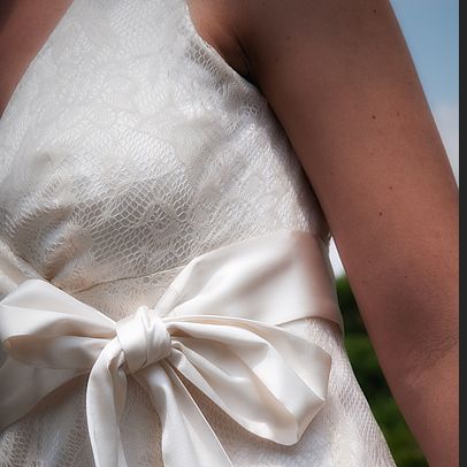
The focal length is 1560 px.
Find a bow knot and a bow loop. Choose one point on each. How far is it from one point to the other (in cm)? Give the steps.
Bow knot: at (143, 338), depth ~ 106.0 cm
Bow loop: at (253, 373), depth ~ 107.9 cm
Offset in the image plane ~ 7.9 cm
Depth offset = 107.9 - 106.0 = 1.9 cm
Distance = sqrt(offset in the image plane**2 + depth offset**2) = sqrt(7.9**2 + 1.9**2) = 8.1 cm
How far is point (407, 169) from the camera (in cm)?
109.0
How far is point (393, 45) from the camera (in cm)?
110.1
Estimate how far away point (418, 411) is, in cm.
109.3
